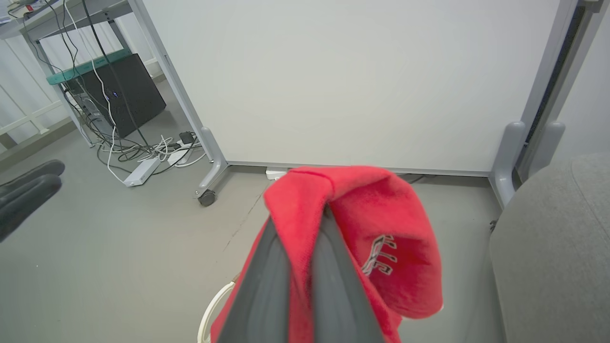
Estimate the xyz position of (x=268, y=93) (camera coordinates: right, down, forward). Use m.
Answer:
(-0.105, -0.231, 0.698)

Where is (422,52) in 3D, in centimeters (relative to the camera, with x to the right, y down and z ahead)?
(26.8, -26.3, 50.7)

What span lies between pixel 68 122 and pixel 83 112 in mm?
820

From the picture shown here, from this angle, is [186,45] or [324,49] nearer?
[324,49]

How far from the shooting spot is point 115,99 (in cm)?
157.1

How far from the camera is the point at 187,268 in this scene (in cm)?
68.7

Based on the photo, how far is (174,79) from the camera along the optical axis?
76.7 centimetres

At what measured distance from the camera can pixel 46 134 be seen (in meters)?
1.909

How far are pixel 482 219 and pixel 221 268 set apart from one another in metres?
0.744

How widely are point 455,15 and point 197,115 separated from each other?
0.808 metres

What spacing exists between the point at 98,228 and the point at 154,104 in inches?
53.76

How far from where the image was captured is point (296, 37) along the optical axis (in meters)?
0.570

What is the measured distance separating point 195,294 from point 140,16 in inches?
31.86

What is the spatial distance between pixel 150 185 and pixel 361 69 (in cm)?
105.7

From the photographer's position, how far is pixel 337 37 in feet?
1.778

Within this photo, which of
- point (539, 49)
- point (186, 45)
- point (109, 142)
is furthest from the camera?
point (109, 142)

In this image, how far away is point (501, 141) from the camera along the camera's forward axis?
0.576 meters

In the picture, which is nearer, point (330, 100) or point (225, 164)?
point (330, 100)

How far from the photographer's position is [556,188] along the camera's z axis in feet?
0.973

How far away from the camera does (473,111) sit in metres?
0.553

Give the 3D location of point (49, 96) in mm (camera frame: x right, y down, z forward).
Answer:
(-2164, -634, 1863)

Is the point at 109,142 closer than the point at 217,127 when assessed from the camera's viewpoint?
No

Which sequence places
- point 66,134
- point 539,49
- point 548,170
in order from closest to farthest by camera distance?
point 548,170
point 539,49
point 66,134
